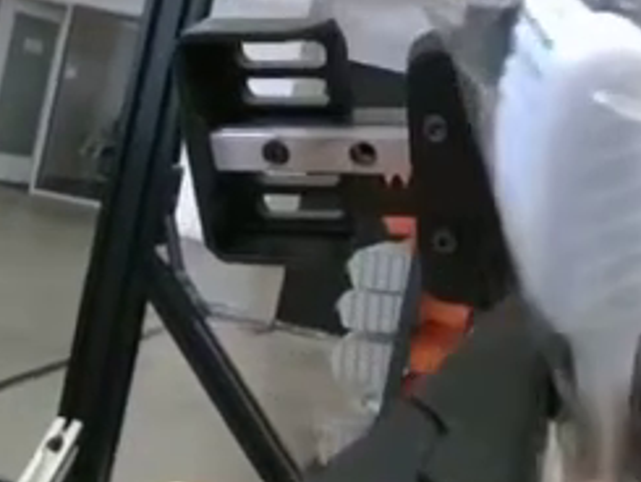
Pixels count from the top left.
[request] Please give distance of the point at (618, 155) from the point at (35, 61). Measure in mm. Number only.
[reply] 5451
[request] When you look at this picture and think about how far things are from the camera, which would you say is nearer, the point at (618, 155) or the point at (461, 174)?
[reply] point at (618, 155)
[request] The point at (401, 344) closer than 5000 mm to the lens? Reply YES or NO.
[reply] YES
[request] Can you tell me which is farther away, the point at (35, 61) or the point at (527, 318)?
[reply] point at (35, 61)
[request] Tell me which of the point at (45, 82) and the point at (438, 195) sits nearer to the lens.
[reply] point at (438, 195)
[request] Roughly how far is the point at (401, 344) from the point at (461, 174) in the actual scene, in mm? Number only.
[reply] 2521
